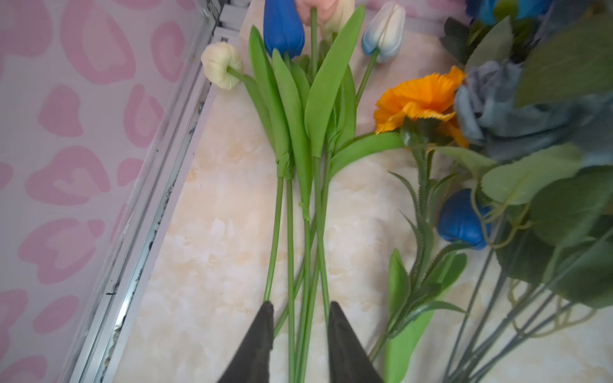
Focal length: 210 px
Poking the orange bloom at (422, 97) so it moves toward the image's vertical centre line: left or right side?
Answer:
Right.
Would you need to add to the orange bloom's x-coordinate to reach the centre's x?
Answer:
No.
